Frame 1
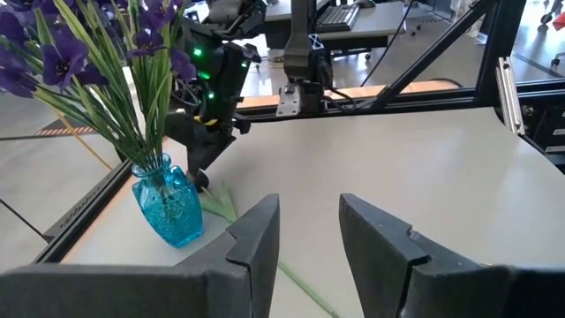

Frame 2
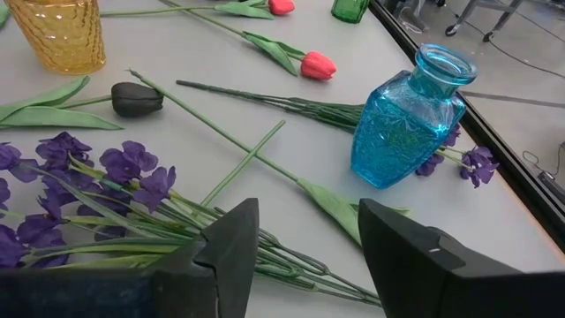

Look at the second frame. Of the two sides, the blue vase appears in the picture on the right.
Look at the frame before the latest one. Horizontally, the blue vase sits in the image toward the left.
